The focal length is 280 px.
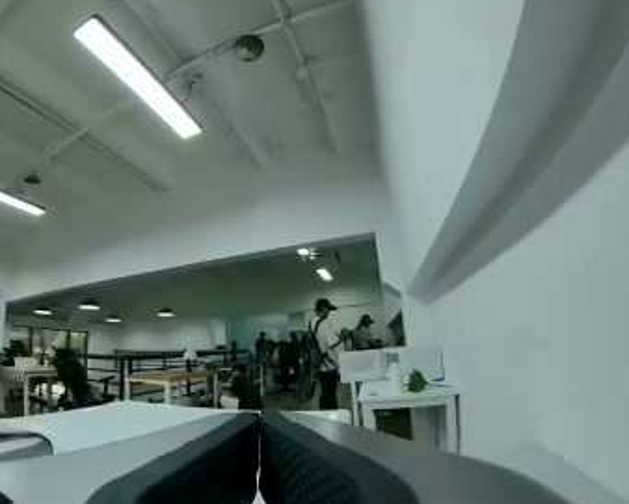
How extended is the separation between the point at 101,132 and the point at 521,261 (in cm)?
355.2

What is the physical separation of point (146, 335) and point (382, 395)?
433.3cm

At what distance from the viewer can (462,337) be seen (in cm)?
142.3

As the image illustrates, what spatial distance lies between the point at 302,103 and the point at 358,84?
0.558 m

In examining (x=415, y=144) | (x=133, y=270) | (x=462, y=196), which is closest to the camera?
(x=462, y=196)

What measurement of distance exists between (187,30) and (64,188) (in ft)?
11.052

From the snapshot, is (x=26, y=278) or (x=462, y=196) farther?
(x=26, y=278)

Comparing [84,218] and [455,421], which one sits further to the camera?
[84,218]

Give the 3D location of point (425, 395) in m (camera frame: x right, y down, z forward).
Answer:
(0.659, 0.803, 1.488)

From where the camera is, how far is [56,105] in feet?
6.299

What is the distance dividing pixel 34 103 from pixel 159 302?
355.1cm

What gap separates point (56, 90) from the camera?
177.6 centimetres

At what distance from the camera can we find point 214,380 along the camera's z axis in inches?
146.42

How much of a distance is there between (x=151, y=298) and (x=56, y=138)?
2.990m

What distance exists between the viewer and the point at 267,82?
2.189 metres

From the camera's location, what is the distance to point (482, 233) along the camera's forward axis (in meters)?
1.023

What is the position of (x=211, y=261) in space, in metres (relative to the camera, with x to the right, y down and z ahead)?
(-1.186, 0.099, 3.098)

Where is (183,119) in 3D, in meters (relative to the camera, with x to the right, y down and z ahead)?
(-0.972, -1.041, 1.922)

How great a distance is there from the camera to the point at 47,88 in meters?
1.715

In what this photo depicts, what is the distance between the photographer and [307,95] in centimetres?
238.9

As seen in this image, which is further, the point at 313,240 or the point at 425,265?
the point at 313,240

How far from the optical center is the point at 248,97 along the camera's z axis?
2318mm

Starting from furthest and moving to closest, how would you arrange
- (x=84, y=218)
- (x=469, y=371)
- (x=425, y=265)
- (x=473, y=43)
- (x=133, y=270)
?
(x=84, y=218)
(x=133, y=270)
(x=425, y=265)
(x=469, y=371)
(x=473, y=43)
